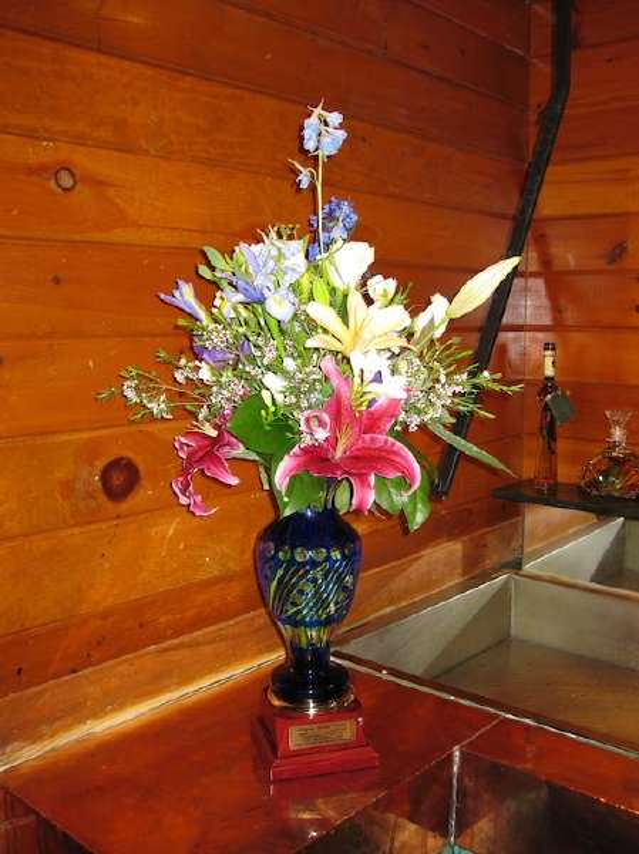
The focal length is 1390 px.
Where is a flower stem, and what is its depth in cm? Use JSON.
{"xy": [319, 201], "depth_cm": 174.8}
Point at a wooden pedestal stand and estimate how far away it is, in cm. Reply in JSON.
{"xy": [315, 740], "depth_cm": 184.1}
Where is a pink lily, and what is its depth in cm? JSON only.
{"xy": [350, 443], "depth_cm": 170.5}
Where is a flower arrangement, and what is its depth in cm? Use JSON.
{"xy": [313, 365], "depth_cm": 176.0}
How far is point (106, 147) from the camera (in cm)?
190.1
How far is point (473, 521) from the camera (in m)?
2.730
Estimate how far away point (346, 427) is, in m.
1.701
